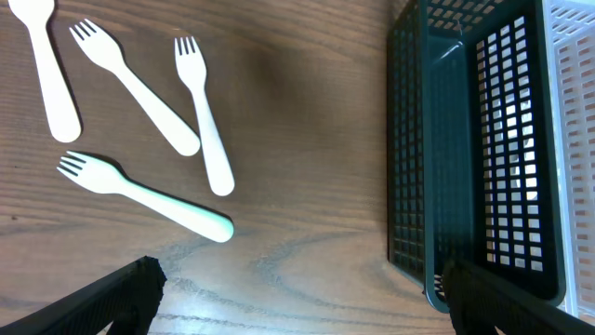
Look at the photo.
Along the approach direction, how far is the fork @ (91,172) past the fingertips? 15.5cm in the pointing direction.
How far away along the pointing direction is the black basket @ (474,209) from the gripper fingertips? Roughly 20.3cm.
Q: lateral offset of the black basket from the end effector's fingertips. It's 19.0cm to the right.
